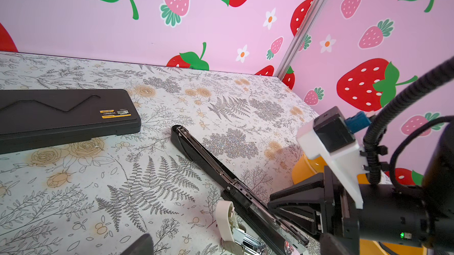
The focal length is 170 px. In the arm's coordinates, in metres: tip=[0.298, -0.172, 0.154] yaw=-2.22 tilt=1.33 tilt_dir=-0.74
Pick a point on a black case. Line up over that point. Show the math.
Black case: at (45, 117)
Where the gripper would land: below the image
Error right in the image ≈ -0.231 m
Error up in the image ≈ 0.160 m
Image right, in the arm's axes = (cos(yaw), sin(yaw)) = (cos(-2.22), sin(-2.22)) = (-0.605, -0.797)
Image up, in the arm's axes = (-sin(yaw), cos(yaw)) = (0.797, -0.605)
Move = error right × image right + error up × image up = -0.231 × (-0.605, -0.797) + 0.160 × (0.797, -0.605) = (0.267, 0.087) m
Target = tip + move = (0.298, -0.172) + (0.267, 0.087) = (0.565, -0.085) m
Length of the move = √(0.267² + 0.087²) = 0.281 m
Lined up before the move (within 0.02 m)? 0.281 ≥ 0.02, so no
